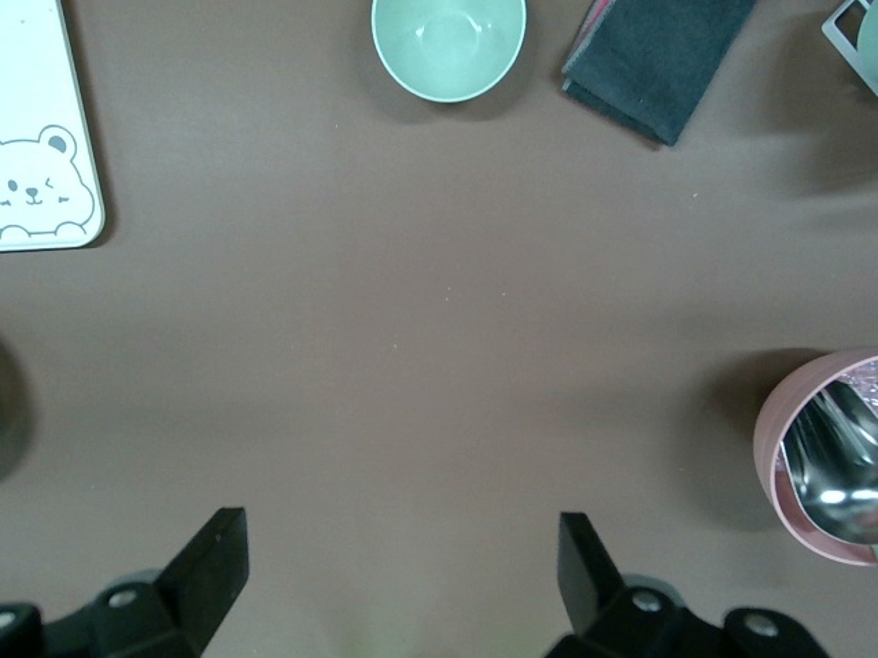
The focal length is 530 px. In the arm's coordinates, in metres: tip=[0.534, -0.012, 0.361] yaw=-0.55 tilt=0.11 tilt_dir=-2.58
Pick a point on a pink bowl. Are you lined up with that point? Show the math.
Pink bowl: at (800, 387)
Going straight down, the gripper lands at: (444, 315)
Error right in the image ≈ 0.301 m
Error up in the image ≈ -0.051 m
Image right, in the arm's axes = (cos(yaw), sin(yaw)) = (cos(-0.55), sin(-0.55)) = (0.853, -0.523)
Image up, in the arm's axes = (-sin(yaw), cos(yaw)) = (0.523, 0.853)
Move = error right × image right + error up × image up = 0.301 × (0.853, -0.523) + (-0.051) × (0.523, 0.853) = (0.230, -0.201) m
New position = tip + move = (0.534, -0.012) + (0.230, -0.201) = (0.764, -0.213) m
Length of the move = √(0.230² + (-0.201)²) = 0.305 m
Lined up (within 0.02 m)? 0.305 ≥ 0.02, so no
